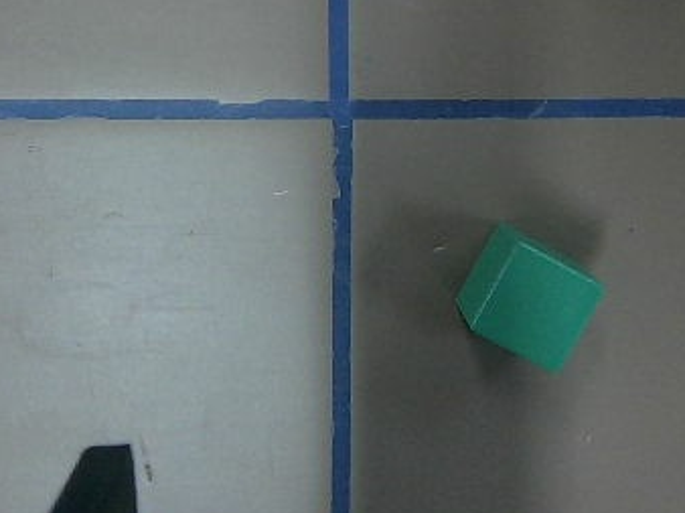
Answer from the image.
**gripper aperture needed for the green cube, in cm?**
6.3cm.

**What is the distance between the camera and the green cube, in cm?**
44.9cm.

